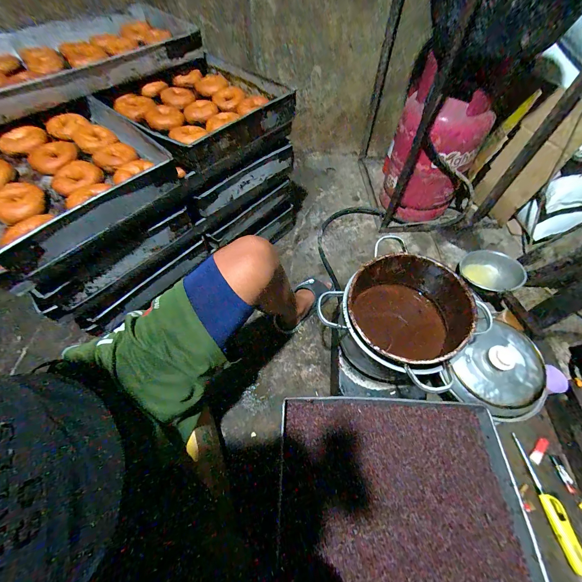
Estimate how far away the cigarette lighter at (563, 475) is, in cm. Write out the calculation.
Opposite edges: (551, 455), (576, 494)
Real span: about 12.0 cm
Span in pixels = sqrt((576 - 551)^2 + (494 - 455)^2) = 46 px
Focal length: about 270 px
Depth = focal length * real span / span in pixels = 270 * 12.0 / 46 = 70.4 cm
